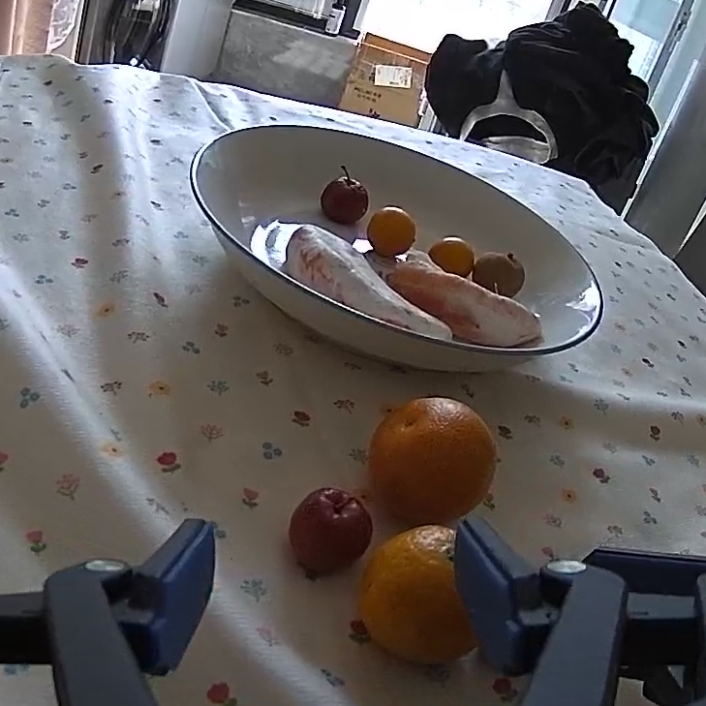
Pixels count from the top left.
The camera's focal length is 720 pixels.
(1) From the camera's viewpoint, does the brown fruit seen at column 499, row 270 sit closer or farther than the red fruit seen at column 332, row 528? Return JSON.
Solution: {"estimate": "farther"}
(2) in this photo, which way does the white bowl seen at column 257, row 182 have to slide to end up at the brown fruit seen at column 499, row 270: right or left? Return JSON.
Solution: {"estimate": "right"}
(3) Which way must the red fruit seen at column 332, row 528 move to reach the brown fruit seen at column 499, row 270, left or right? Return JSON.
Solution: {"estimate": "right"}
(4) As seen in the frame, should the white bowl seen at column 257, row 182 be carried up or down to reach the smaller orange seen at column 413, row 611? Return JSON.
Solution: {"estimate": "down"}
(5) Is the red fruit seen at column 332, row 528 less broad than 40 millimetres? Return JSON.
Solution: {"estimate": true}
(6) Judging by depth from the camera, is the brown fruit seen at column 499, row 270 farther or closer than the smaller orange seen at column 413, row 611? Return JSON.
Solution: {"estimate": "farther"}
